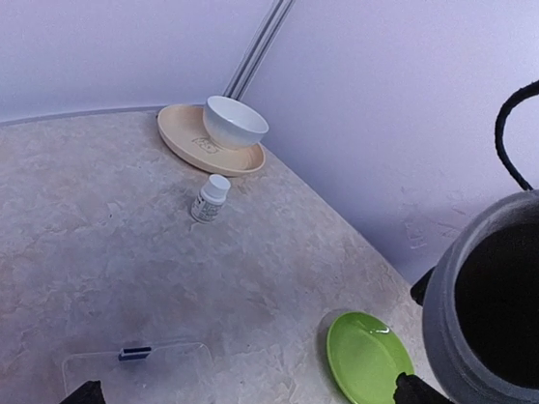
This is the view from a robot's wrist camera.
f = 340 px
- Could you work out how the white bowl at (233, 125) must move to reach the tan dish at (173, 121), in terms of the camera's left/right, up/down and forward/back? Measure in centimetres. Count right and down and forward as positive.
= (-10.6, -2.1, +3.3)
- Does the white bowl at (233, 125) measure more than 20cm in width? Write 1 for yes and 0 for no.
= 0
